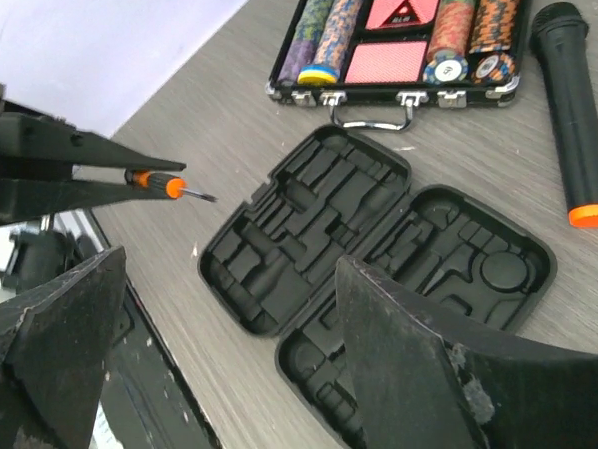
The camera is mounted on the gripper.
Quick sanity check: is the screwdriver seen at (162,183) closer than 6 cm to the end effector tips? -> Nope.
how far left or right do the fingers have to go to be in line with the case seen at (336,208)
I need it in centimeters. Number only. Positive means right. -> +11.5
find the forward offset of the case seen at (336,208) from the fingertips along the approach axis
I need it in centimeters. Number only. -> 23.4
